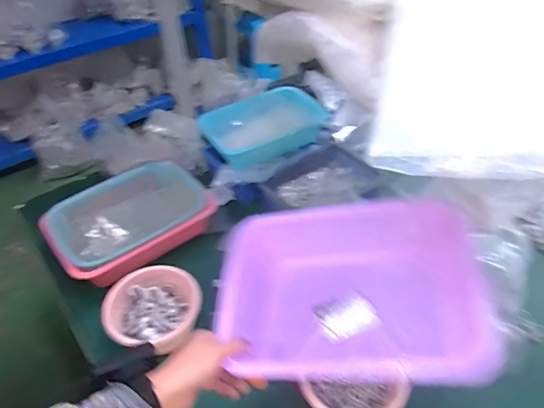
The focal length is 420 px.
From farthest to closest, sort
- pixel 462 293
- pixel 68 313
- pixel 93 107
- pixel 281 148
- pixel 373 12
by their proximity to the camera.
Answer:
1. pixel 93 107
2. pixel 68 313
3. pixel 281 148
4. pixel 462 293
5. pixel 373 12

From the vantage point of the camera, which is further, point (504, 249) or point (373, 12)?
point (504, 249)

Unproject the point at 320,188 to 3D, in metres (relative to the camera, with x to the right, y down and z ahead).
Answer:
(0.113, -0.036, 0.985)

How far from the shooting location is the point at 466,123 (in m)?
0.569

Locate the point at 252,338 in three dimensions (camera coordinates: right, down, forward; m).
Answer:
(-0.025, 0.175, 0.550)

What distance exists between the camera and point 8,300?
1717 mm

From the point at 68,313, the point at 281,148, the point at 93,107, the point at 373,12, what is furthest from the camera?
the point at 93,107

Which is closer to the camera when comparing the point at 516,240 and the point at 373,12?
the point at 373,12

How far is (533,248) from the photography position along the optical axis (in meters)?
0.825

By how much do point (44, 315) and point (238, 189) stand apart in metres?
1.269

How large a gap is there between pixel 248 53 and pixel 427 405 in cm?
204.4

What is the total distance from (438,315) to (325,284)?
6.22 inches

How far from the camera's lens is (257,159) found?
3.121 feet

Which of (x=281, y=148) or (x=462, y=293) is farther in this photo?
(x=281, y=148)

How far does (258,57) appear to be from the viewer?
2.276 meters

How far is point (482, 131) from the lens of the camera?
572 millimetres

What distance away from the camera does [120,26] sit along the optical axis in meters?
1.937

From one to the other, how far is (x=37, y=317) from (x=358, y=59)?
1764 mm

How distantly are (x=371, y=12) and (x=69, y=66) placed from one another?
1810 millimetres

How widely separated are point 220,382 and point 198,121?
66.9 cm

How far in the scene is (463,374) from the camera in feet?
1.379

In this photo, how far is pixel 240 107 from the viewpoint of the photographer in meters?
1.028

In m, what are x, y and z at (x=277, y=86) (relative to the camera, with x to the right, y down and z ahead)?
(0.014, -0.301, 1.086)
